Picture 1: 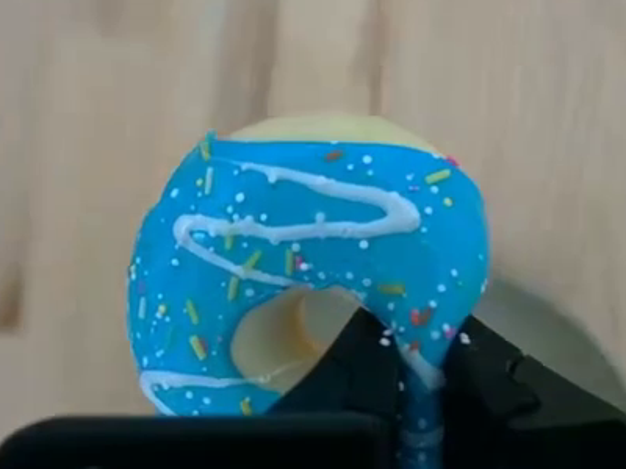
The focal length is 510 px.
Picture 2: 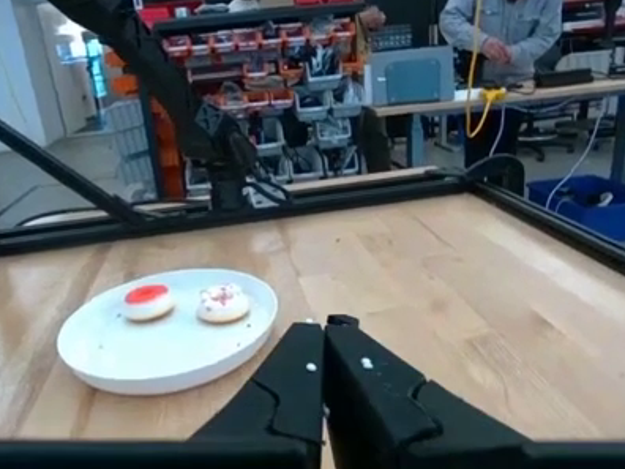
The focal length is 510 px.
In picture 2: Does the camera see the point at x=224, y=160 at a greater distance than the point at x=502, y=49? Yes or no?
no
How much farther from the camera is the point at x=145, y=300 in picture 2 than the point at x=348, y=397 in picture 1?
16.2 inches
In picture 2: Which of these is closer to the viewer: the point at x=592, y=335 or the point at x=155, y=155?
the point at x=592, y=335
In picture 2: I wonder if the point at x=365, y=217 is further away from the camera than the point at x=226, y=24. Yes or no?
no
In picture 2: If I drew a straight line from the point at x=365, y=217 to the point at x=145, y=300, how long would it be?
approx. 14.1 inches
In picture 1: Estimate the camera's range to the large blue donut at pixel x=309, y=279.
approx. 3.8 inches
